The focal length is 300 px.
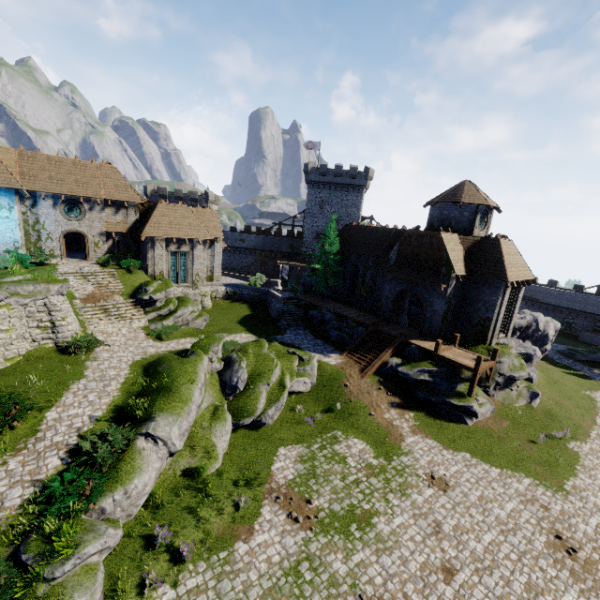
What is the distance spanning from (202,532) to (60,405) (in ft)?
29.9

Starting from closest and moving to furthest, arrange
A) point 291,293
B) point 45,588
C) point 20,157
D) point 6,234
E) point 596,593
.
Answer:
point 45,588
point 596,593
point 6,234
point 20,157
point 291,293

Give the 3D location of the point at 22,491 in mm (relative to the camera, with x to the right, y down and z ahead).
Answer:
(-9953, 6865, 10742)

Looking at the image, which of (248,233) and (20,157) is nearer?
(20,157)

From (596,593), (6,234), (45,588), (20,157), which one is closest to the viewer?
(45,588)

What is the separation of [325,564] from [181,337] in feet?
60.0

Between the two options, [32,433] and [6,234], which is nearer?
[32,433]

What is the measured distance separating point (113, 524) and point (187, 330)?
55.2 ft

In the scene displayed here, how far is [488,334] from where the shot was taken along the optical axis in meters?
25.4

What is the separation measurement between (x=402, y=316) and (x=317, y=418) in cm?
1624

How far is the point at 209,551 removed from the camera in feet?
37.9

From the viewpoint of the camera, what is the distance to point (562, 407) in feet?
81.3

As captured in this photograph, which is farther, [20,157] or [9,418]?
[20,157]

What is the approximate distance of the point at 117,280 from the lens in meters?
27.1

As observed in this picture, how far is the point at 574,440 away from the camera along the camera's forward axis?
20969 millimetres

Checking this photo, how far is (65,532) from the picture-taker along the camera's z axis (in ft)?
30.4

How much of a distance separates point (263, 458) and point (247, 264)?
43581 millimetres

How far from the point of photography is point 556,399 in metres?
25.6

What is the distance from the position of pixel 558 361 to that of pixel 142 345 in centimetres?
4434

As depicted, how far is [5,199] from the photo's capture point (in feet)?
73.7

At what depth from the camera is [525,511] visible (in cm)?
1485

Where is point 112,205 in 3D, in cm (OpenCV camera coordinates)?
(-1819, -916, 2917)

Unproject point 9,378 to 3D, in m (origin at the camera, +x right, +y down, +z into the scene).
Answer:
(-15.57, 4.20, 16.09)
